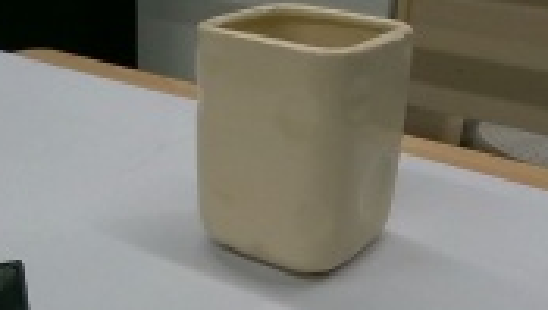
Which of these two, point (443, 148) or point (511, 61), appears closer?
point (443, 148)

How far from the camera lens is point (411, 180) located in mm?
431

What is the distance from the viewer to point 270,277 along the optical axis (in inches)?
12.35

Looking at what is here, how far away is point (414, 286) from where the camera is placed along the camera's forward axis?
310mm

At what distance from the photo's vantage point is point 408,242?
35.2 cm

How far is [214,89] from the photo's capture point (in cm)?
30.3

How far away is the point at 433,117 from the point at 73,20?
3.009 feet

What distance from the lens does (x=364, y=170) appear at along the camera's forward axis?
0.305 metres

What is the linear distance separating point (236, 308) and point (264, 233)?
39 mm

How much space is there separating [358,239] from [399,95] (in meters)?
0.069

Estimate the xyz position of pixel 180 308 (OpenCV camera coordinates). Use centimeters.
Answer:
(-4.0, 6.6, 28.7)

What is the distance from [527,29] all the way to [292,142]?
1.244 m

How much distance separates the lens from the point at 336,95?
0.275 meters

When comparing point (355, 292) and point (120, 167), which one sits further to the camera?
point (120, 167)

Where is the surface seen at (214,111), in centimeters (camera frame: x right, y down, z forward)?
(-2.6, -1.9, 30.7)

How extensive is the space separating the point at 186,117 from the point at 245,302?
25.6 centimetres

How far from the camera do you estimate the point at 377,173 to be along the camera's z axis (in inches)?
12.48

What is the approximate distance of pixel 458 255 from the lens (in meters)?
0.342

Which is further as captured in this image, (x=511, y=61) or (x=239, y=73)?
(x=511, y=61)

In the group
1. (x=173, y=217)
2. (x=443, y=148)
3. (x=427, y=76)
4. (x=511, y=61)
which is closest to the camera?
(x=173, y=217)

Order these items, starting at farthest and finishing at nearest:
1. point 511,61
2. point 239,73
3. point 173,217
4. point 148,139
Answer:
point 511,61 > point 148,139 > point 173,217 > point 239,73

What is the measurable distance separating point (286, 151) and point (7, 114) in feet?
1.008

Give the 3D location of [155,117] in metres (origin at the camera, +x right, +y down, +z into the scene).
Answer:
(-0.089, -0.027, 0.523)
